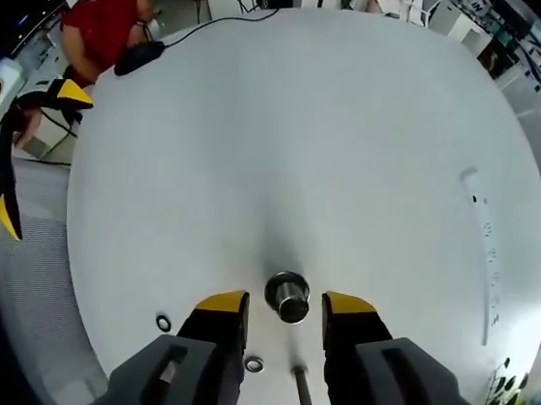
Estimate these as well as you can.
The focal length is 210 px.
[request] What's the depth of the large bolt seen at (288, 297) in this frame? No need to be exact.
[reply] Around 11 cm.
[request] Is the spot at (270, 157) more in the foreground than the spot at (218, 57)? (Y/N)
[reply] Y.
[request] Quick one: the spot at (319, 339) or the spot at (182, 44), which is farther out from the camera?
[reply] The spot at (182, 44) is farther.
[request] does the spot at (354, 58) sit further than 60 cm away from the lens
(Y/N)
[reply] N.
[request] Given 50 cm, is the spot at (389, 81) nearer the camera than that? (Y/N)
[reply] Y.
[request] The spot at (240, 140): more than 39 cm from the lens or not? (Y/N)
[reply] N.
